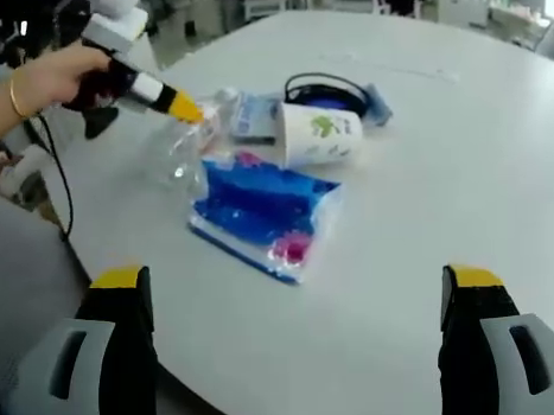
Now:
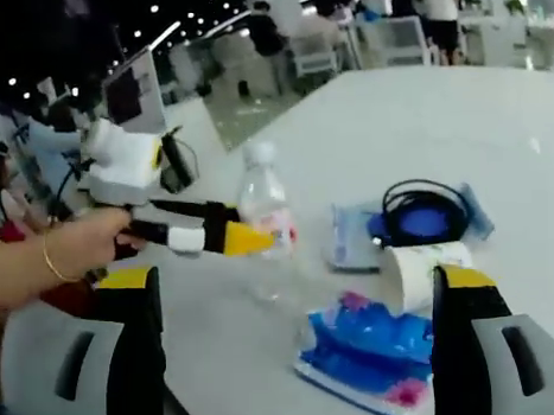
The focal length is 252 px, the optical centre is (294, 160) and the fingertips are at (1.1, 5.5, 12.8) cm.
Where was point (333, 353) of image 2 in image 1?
[225, 205]
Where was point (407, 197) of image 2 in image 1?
[311, 88]
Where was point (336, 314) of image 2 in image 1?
[230, 168]
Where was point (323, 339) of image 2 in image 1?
[215, 188]
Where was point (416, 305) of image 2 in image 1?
[301, 158]
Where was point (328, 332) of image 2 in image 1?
[220, 177]
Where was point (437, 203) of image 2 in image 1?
[340, 96]
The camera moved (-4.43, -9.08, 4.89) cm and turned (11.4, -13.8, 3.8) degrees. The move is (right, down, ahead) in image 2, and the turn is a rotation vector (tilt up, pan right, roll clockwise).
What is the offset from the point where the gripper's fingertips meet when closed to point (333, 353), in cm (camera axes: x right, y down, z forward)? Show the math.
In image 1: (225, 205)
Lens distortion: too large to triangulate
Depth by eye ≈ 18.6 cm
Right of the camera ≈ 3.8 cm
Down from the camera ≈ 18.4 cm
Offset = (right, down, depth) - fingertips = (3.8, 18.4, 18.6) - (1.1, 5.5, 12.8) = (2.7, 12.9, 5.8) cm
Between the fingers? no
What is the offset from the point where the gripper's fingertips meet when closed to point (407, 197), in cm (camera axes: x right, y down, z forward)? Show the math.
In image 1: (311, 88)
Lens distortion: too large to triangulate
Depth by eye ≈ 32.1 cm
Right of the camera ≈ 15.6 cm
Down from the camera ≈ 5.1 cm
Offset = (right, down, depth) - fingertips = (15.6, 5.1, 32.1) - (1.1, 5.5, 12.8) = (14.5, -0.4, 19.3) cm
Between the fingers? no
